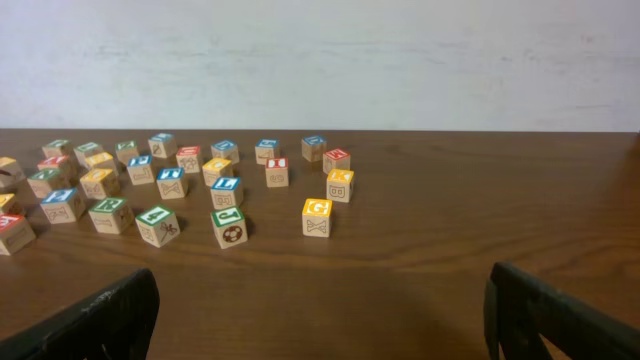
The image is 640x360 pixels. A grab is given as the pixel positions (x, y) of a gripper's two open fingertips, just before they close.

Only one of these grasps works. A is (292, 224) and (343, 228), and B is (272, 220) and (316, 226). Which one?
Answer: A

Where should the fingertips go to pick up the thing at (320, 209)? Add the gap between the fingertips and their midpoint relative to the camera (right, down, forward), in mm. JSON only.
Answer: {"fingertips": [[295, 222], [341, 226]], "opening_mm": 52, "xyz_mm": [2, 52, 367]}

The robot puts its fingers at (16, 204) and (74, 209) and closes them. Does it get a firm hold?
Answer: No

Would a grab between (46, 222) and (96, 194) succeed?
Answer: No

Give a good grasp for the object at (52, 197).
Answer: [[42, 214], [89, 209]]

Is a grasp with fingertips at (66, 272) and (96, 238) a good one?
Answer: No

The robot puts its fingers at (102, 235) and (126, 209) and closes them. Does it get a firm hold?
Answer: Yes

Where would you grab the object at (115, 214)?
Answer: [[93, 243], [140, 203]]

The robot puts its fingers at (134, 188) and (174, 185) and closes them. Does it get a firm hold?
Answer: No

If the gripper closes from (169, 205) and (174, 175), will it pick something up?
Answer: Yes

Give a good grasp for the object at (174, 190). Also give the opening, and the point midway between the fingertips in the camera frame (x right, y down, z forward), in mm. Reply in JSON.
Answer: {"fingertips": [[154, 191], [195, 187]], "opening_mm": 53, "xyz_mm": [-190, 15, 436]}

